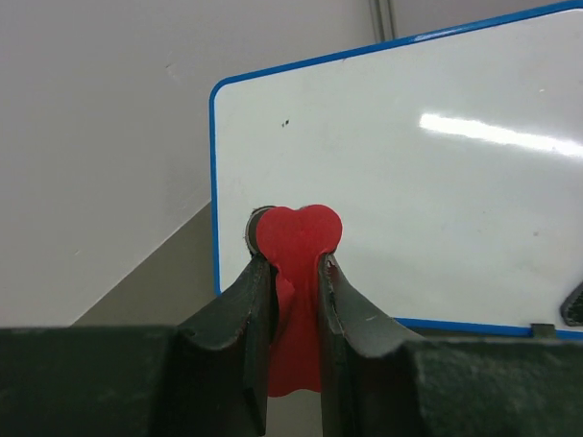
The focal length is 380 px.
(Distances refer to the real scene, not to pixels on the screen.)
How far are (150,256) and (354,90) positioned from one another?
32.6cm

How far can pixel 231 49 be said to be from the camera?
48.9 centimetres

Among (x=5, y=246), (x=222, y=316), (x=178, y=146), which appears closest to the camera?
(x=222, y=316)

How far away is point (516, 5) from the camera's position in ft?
1.792

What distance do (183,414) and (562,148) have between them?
27.5cm

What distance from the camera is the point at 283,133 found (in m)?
0.318

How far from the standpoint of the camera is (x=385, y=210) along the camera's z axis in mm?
281

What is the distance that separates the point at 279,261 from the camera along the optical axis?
0.133m

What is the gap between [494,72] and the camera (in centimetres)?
25.1

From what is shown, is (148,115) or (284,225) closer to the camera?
(284,225)

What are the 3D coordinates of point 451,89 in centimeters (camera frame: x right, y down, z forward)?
(11.4, -9.1, 26.3)

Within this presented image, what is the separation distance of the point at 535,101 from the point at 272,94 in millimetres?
197

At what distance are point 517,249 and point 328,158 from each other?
0.484ft

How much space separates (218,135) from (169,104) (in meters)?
0.143

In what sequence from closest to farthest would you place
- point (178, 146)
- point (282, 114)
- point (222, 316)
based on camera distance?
1. point (222, 316)
2. point (282, 114)
3. point (178, 146)

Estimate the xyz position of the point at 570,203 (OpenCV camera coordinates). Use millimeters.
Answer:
(176, -10, 234)

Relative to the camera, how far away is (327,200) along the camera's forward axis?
0.300 metres

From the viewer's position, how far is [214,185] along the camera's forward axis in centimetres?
34.2

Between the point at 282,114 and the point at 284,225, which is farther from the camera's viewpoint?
the point at 282,114

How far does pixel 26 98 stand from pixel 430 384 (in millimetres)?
419

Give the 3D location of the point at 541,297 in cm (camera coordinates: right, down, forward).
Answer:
(16.1, 5.1, 23.9)

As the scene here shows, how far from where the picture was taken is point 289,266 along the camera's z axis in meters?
0.133

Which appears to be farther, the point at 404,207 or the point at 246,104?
the point at 246,104
